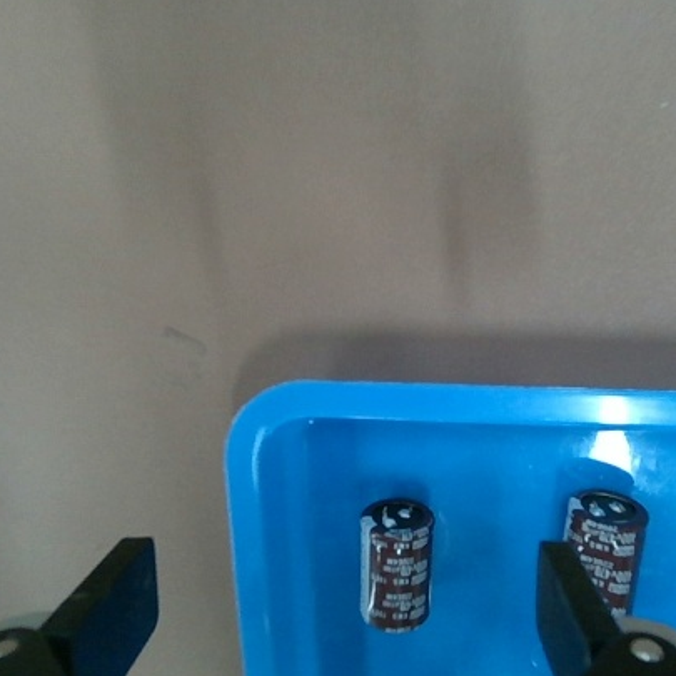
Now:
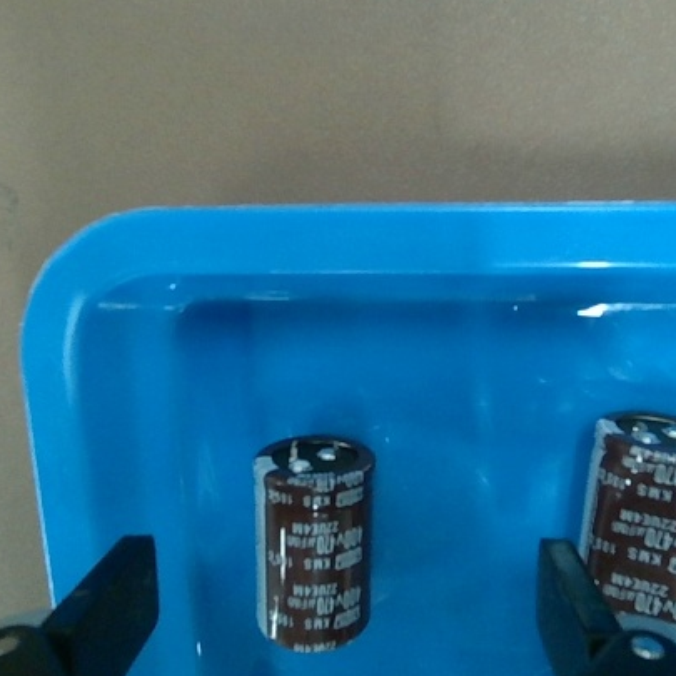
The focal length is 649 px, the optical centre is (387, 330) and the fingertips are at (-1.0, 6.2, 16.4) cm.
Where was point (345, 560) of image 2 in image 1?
[417, 579]
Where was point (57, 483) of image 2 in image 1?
[246, 537]
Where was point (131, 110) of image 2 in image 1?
[279, 298]
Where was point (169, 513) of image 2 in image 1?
[303, 547]
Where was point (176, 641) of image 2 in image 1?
[306, 626]
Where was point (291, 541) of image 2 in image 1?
[386, 569]
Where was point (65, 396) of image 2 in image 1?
[253, 487]
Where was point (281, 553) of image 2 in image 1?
[379, 575]
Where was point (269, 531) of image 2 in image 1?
[372, 562]
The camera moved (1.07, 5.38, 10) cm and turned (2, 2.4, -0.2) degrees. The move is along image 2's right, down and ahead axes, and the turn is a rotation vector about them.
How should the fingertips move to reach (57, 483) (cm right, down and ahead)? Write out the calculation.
In image 1: (246, 537)
Lens distortion: small
With the camera's turn undone = (246, 537) rotated by (-2, -2.4, 0.2) degrees = (215, 564)
Shift in x = 215 − 57 = 158 px
Pixels from centre = 215 − 387 = -172 px
Depth = (focal length × move right − pixels from centre × move ahead) / shift = (649 × 1.07 − (-172) × 10) / 158 = (694.43 − (-1720)) / 158 = 2414.43 / 158 = 15.3 cm
Right of the camera = (x − centre x) × depth / focal length = (57 − 387) × 15.3 / 649 = -7.8 cm
Down from the camera = (y − centre y) × depth / focal length = (483 − 330) × 15.3 / 649 = 3.6 cm
Offset = (right, down, depth) − fingertips = (-7.8, 3.6, 15.3) − (-1.0, 6.2, 16.4) = (-6.8, -2.6, -1.1) cm
Between the fingers? no
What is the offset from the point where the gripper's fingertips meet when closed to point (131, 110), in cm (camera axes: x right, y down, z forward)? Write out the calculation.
In image 1: (279, 298)
Lens distortion: small
With the camera's turn undone = (279, 298) rotated by (-2, -2.4, 0.2) degrees = (251, 320)
Shift in y = 320 − 110 = 210 px
Pixels from centre = 320 − 330 = -10 px
Depth = (focal length × move down − pixels from centre × move ahead) / shift = (649 × 5.38 − (-10) × 10) / 210 = (3491.62 − (-100)) / 210 = 3591.62 / 210 = 17.1 cm
Right of the camera = (x − centre x) × depth / focal length = (131 − 387) × 17.1 / 649 = -6.7 cm
Down from the camera = (y − centre y) × depth / focal length = (110 − 330) × 17.1 / 649 = -5.8 cm
Offset = (right, down, depth) − fingertips = (-6.7, -5.8, 17.1) − (-1.0, 6.2, 16.4) = (-5.7, -12.0, 0.7) cm
Between the fingers? no
